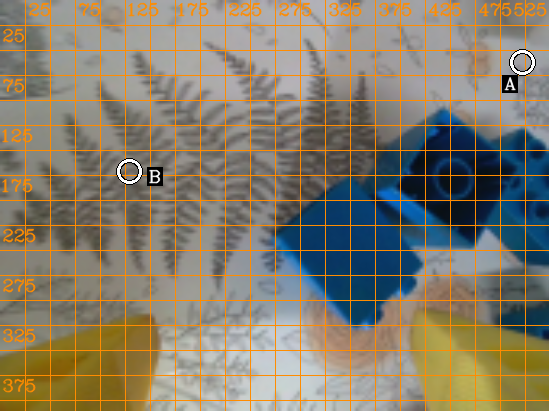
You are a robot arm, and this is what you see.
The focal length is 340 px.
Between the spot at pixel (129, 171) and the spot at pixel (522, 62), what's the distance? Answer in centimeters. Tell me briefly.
I'd say 18.5 centimetres.
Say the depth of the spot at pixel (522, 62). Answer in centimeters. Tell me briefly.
Approximately 15.7 centimetres.
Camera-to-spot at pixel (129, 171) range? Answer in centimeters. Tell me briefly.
13.2 centimetres.
